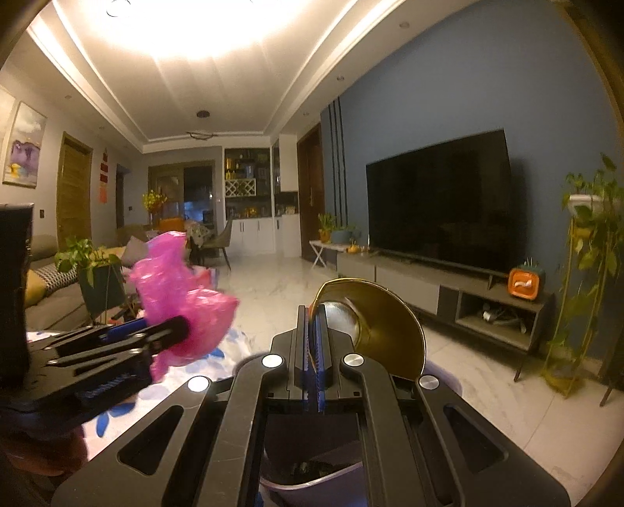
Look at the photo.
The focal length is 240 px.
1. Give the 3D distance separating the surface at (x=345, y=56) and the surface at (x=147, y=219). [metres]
It's about 4.6 m.
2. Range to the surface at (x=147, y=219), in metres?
It's 4.2 m away.
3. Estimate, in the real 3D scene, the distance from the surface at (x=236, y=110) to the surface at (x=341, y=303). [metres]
4.2 m
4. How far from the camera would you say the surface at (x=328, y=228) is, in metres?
I'd estimate 2.8 m.
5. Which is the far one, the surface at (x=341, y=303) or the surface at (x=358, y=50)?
The surface at (x=358, y=50) lies farther out.
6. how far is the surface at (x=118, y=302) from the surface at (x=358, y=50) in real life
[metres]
It's about 2.7 m.
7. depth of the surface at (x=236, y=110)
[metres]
Around 3.3 m.
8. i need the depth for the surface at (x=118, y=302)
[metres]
Somewhere near 0.6 m.
